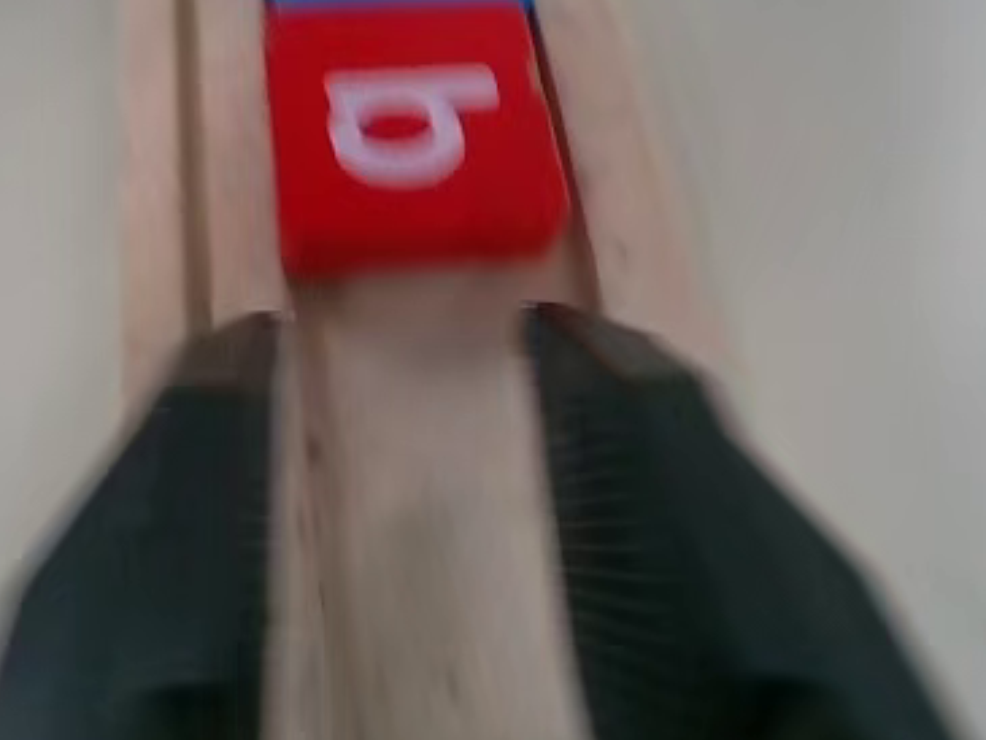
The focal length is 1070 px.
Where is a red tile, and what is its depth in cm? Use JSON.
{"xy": [411, 133], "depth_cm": 11.4}
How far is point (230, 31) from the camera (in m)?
0.136
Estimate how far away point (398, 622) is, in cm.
10.2
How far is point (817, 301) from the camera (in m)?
0.120
